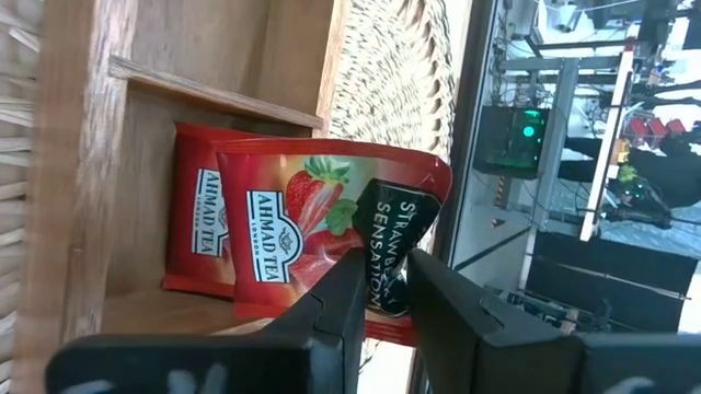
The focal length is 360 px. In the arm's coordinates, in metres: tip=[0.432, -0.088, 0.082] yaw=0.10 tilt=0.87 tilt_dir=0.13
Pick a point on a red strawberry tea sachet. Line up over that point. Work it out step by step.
Red strawberry tea sachet: pixel (328, 208)
Going straight down, the gripper lands at: (235, 201)
Error right in the image ≈ -0.012 m, after correcting for the viewing angle (in raw pixels, the point is right of the landing spot)
Error up in the image ≈ 0.017 m
Image right, in the arm's axes = (cos(yaw), sin(yaw)) = (cos(0.10), sin(0.10)) = (0.995, 0.100)
Image up, in the arm's axes = (-sin(yaw), cos(yaw)) = (-0.100, 0.995)
Move = error right × image right + error up × image up = -0.012 × (0.995, 0.100) + 0.017 × (-0.100, 0.995) = (-0.014, 0.016) m
New position = tip + move = (0.432, -0.088) + (-0.014, 0.016) = (0.418, -0.072) m
Length of the move = √((-0.014)² + 0.016²) = 0.021 m
Lined up to begin with (within 0.02 m)? 0.021 ≥ 0.02, so no
